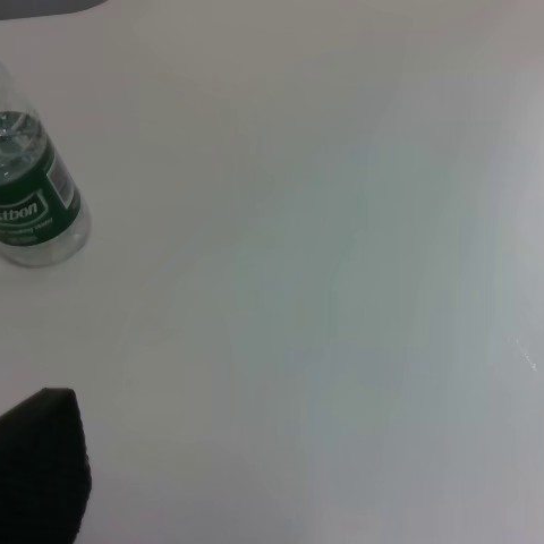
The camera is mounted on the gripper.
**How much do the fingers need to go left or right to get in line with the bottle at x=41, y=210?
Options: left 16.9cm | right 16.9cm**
left 16.9cm

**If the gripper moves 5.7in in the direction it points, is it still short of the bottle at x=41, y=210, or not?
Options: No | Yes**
Yes

